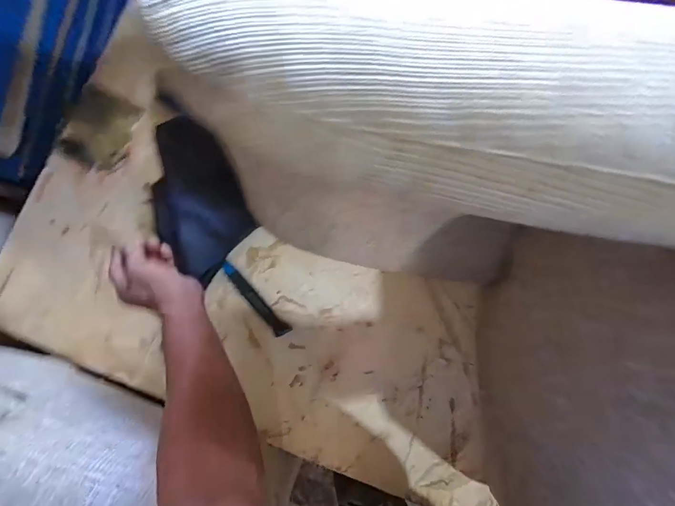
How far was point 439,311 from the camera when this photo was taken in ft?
2.176

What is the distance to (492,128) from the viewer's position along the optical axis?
194 mm

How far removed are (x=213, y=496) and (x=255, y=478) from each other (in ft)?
0.124

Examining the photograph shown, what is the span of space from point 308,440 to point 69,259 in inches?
20.17

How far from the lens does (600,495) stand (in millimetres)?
375

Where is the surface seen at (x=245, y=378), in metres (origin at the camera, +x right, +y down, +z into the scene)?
(-0.159, 0.216, 0.642)

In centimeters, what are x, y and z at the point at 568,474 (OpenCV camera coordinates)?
(26.2, 25.1, 42.2)

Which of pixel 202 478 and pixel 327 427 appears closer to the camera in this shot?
pixel 202 478

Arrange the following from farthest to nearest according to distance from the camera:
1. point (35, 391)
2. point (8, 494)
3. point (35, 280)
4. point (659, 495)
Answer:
point (35, 280), point (35, 391), point (8, 494), point (659, 495)

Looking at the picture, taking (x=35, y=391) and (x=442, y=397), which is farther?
(x=442, y=397)

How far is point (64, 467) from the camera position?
16.07 inches

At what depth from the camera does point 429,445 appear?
0.662m

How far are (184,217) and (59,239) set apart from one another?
21.5 cm

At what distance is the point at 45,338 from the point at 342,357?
49.1cm

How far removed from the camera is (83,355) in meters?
0.622

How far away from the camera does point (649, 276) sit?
32.9 centimetres

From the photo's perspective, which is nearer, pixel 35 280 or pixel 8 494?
pixel 8 494

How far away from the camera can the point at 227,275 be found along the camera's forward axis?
64.9cm

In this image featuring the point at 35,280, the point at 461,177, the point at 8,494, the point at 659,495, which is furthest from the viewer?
the point at 35,280

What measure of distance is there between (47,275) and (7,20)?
42.0 centimetres

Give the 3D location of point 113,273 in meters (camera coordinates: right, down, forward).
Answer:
(-0.289, 0.026, 0.482)

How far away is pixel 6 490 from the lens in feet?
1.268

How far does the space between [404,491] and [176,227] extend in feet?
1.967
